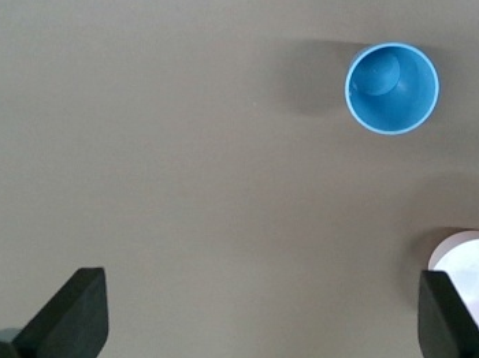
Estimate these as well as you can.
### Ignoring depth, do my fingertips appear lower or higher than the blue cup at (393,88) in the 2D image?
Lower.

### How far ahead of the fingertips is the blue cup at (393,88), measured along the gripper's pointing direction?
~0.418 m.

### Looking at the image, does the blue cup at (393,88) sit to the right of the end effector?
Yes.

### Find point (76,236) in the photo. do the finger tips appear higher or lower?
Lower.

